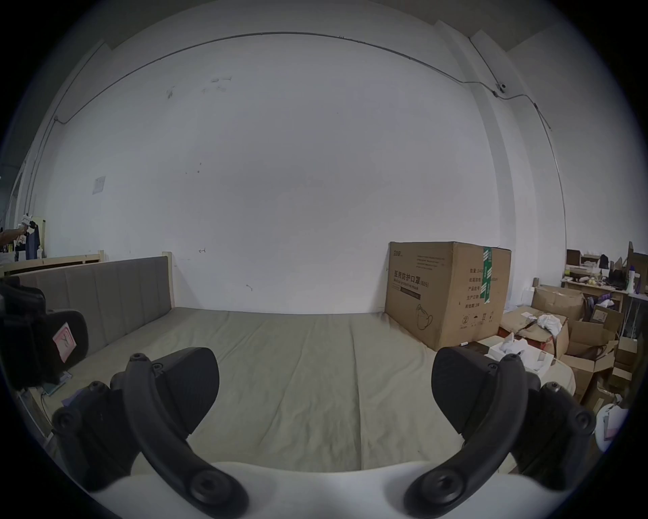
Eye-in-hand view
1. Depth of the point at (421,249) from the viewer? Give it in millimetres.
919 millimetres
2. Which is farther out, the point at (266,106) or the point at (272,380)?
The point at (266,106)
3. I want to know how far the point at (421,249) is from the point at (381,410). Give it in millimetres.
777 millimetres
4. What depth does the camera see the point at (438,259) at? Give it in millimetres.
775 millimetres
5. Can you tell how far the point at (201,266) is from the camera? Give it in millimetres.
1091 millimetres
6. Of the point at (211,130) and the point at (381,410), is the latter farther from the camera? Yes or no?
No
